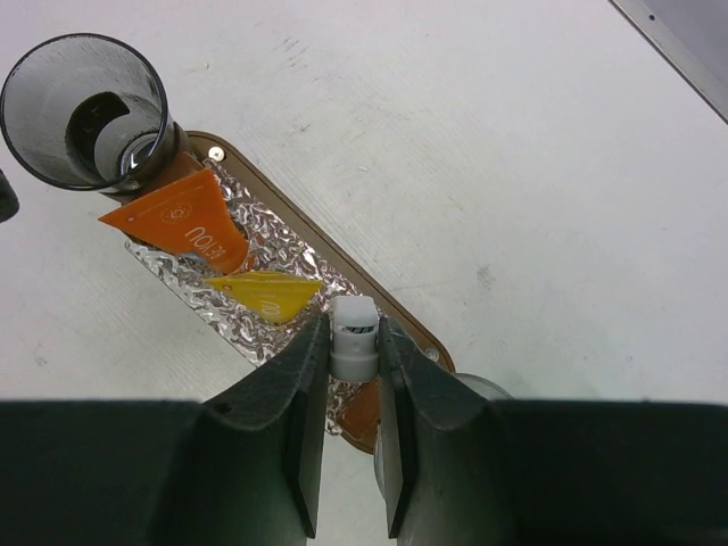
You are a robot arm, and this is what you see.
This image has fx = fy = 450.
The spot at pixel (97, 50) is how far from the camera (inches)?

9in

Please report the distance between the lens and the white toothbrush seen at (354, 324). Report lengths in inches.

5in

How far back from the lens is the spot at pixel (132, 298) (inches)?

14in

